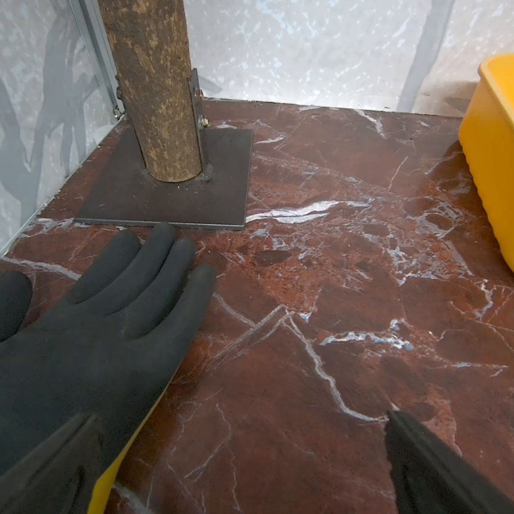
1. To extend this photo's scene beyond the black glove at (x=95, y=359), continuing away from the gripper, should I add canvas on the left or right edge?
Left.
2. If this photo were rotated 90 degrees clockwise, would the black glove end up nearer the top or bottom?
Top.
